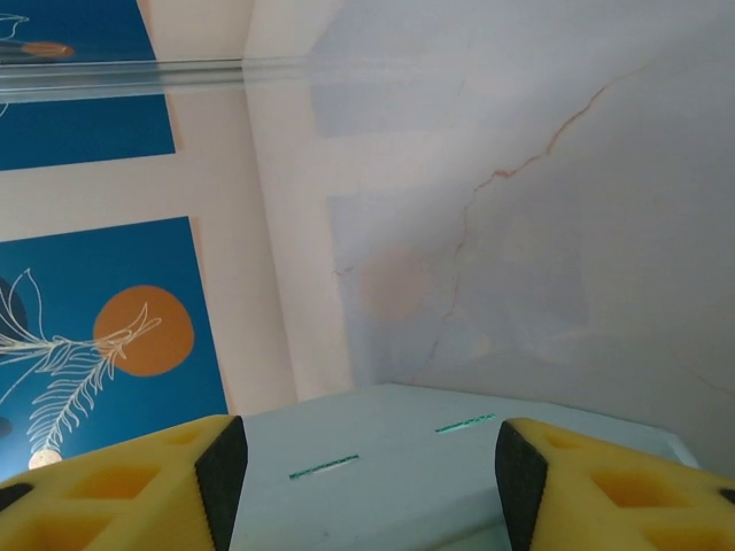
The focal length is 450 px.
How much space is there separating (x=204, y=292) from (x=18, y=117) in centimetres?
38.8

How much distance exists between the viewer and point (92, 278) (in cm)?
75.0

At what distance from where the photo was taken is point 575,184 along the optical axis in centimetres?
11.5

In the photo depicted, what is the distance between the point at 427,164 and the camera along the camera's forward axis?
0.624ft

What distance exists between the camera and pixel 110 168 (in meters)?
0.74

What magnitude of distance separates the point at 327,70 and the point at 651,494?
29.3 centimetres

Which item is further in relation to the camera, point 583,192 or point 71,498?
point 583,192

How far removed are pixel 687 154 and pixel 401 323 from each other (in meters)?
0.18

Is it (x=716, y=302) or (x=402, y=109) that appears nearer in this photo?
(x=716, y=302)

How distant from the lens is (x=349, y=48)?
9.86 inches

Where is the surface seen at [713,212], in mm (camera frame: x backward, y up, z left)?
(-85, 12, -66)

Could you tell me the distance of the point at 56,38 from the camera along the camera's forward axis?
57.3cm

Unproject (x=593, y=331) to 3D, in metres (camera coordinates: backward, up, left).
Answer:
(-0.119, -0.015, -0.060)

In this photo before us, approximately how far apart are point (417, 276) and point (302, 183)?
0.25 meters

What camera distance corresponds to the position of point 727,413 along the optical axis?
8.9cm

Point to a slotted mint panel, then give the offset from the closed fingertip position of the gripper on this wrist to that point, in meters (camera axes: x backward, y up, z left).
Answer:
(379,494), offset (-0.019, -0.021, -0.002)

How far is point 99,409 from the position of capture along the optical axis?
0.78 m

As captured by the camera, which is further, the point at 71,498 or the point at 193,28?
the point at 193,28
